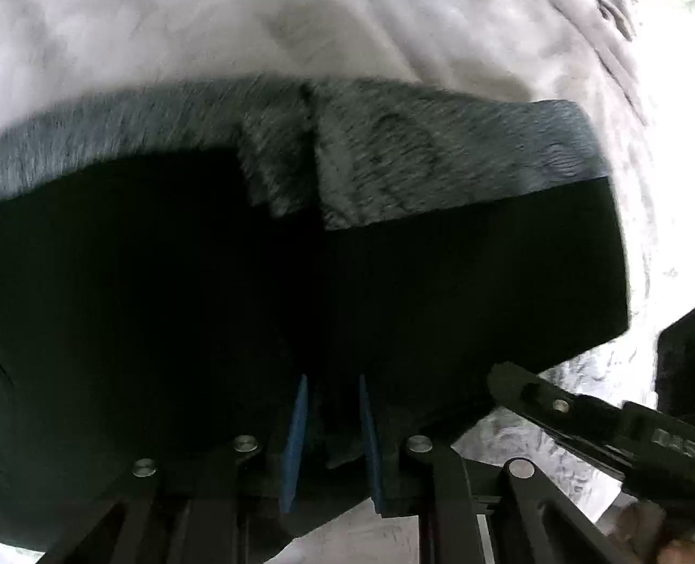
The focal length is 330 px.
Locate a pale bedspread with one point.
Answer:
(223, 8)

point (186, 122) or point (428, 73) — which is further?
point (428, 73)

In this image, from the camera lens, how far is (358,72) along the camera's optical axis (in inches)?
7.65

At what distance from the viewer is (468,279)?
16.0cm

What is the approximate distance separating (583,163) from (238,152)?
22.4cm

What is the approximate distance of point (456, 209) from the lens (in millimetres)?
163

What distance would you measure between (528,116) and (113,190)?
0.247 m

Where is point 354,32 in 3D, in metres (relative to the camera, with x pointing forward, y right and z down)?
(0.196, 0.008, -0.186)

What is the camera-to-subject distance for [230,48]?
0.165m

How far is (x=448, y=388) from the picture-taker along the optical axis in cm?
15.5

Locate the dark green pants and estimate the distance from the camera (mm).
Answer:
(142, 304), 134 mm

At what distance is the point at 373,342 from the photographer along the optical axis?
15.0 centimetres

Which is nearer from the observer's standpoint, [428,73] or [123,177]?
[123,177]

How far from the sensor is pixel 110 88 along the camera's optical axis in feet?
0.451

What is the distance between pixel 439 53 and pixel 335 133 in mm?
160

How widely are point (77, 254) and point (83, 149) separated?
0.061 metres

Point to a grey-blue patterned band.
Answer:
[411, 154]

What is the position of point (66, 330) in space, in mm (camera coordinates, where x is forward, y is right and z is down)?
(121, -140, 23)

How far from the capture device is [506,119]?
0.547 feet
